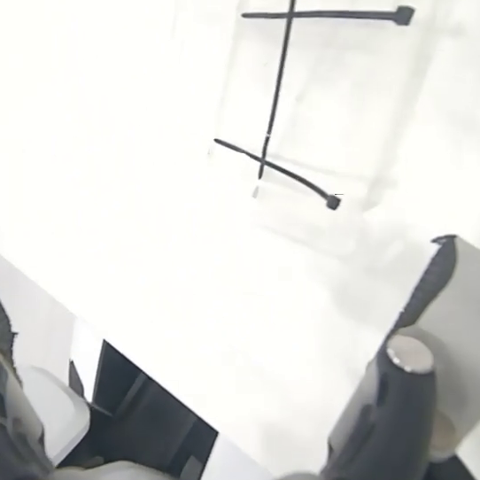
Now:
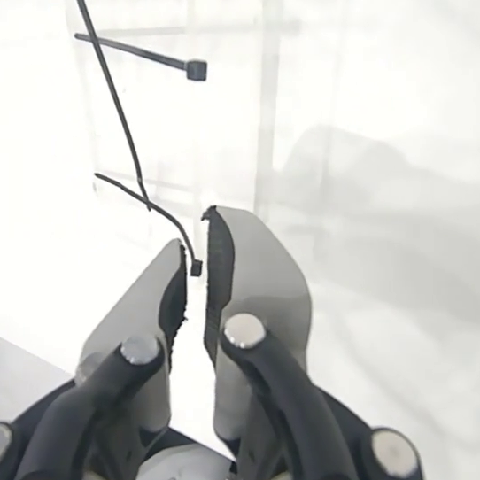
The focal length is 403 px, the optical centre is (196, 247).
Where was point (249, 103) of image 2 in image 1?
[391, 101]
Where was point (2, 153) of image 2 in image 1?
[121, 104]
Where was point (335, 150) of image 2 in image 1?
[459, 155]
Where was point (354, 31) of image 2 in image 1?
out of view
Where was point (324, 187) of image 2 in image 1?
[438, 186]
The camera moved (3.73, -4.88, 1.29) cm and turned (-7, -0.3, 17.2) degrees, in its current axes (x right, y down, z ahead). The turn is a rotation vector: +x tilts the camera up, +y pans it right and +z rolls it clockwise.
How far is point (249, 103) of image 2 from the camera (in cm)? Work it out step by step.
Same point in image 1: (391, 101)
Lens distortion: small
With the camera's turn undone = (391, 101) rotated by (7, 0.3, -17.2) degrees = (343, -14)
Shift in y = -14 - 103 = -117 px
Pixels from centre = -14 - 247 = -261 px
Depth = (focal length × move down - pixels from centre × move ahead) / shift = (403 × (-4.88) - (-261) × 1.29) / (-117) = (-1966.64 - (-336.69)) / (-117) = -1629.95 / (-117) = 13.9 cm
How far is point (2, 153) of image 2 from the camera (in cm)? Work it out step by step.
Same point in image 1: (121, 104)
Lens distortion: small
With the camera's turn undone = (121, 104) rotated by (7, 0.3, -17.2) degrees = (71, 77)
Shift in y = 77 - 153 = -76 px
Pixels from centre = 77 - 247 = -170 px
Depth = (focal length × move down - pixels from centre × move ahead) / shift = (403 × (-4.88) - (-170) × 1.29) / (-76) = (-1966.64 - (-219.3)) / (-76) = -1747.34 / (-76) = 23.0 cm
